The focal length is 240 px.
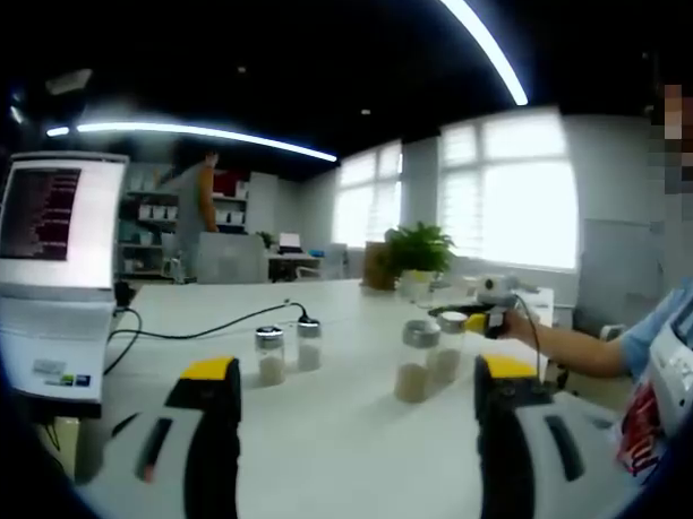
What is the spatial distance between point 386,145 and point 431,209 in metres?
1.48

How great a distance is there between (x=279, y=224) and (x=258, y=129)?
233.8cm

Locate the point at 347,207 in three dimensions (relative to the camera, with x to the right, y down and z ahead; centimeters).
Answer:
(0.7, -96.3, 430.9)

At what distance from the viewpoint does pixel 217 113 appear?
8.816ft

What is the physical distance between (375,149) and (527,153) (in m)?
2.54

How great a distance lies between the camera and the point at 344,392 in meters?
0.34

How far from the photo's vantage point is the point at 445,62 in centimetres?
162.7

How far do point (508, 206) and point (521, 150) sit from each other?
0.67m

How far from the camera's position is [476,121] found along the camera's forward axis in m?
2.23

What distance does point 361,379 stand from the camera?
381 millimetres

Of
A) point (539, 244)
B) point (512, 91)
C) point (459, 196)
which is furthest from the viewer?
point (459, 196)

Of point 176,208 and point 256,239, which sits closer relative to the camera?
point 256,239

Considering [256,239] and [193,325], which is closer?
[193,325]

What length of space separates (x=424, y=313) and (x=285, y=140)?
13.553 feet

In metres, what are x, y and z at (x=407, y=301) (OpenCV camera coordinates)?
(0.270, 0.188, 1.024)

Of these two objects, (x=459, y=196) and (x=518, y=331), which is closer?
(x=518, y=331)

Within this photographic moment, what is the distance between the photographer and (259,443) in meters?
0.20

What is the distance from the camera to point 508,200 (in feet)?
6.64

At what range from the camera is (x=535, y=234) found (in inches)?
70.95

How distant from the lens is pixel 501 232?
212.0cm

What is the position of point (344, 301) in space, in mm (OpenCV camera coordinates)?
(-8, 171, 957)

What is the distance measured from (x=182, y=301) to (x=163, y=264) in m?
2.62

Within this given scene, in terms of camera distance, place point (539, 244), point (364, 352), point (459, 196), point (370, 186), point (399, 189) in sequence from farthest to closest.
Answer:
point (370, 186) → point (399, 189) → point (459, 196) → point (539, 244) → point (364, 352)
